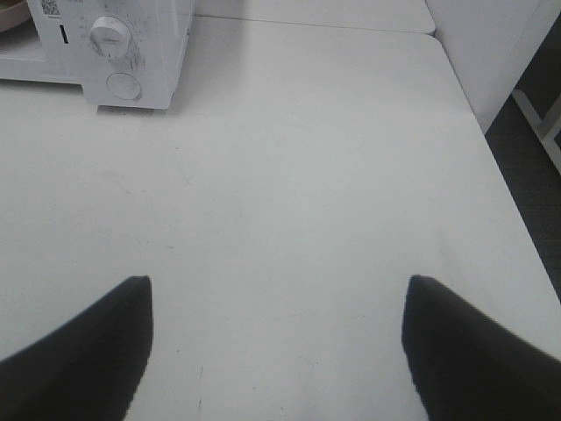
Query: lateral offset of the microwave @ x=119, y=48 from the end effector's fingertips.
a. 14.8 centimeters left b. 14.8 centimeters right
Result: a
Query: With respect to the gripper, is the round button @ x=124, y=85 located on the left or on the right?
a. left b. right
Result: a
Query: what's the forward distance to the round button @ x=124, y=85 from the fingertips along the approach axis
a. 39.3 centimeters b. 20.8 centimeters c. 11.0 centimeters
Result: a
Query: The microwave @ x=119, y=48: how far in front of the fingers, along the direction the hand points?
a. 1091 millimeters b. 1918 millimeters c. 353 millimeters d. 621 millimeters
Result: c
